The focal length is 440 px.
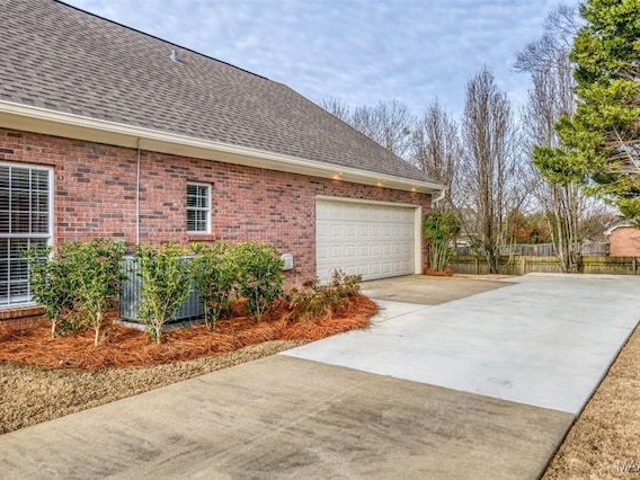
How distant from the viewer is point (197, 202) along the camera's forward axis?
864cm

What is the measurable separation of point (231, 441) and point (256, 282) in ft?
12.2

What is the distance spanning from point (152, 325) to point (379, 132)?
2345cm

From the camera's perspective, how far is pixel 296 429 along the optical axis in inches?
128

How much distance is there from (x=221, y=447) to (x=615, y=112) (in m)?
9.81

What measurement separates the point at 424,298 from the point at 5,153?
24.7 ft

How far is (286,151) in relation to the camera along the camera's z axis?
32.3ft

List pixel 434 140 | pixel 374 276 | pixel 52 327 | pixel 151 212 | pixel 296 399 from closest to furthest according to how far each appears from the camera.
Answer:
pixel 296 399, pixel 52 327, pixel 151 212, pixel 374 276, pixel 434 140

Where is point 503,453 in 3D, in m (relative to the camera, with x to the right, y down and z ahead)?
(1.18, 1.38, 2.84)

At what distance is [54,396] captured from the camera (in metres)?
3.94

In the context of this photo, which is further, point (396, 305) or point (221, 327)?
point (396, 305)

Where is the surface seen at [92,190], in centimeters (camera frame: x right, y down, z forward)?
(-355, -77, 702)

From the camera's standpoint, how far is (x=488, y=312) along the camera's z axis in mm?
7578

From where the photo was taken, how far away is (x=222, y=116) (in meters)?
9.62

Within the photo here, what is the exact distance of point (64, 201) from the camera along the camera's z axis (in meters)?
6.71

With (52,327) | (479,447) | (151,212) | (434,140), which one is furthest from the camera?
(434,140)

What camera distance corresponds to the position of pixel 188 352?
5.24 m

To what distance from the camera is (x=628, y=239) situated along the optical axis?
78.9 feet

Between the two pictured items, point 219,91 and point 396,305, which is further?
point 219,91

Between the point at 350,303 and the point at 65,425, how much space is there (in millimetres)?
4898

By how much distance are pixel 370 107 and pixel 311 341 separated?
24.1 m

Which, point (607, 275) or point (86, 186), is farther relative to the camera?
point (607, 275)

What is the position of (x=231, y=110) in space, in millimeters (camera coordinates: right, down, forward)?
(-2024, -2961, 10231)
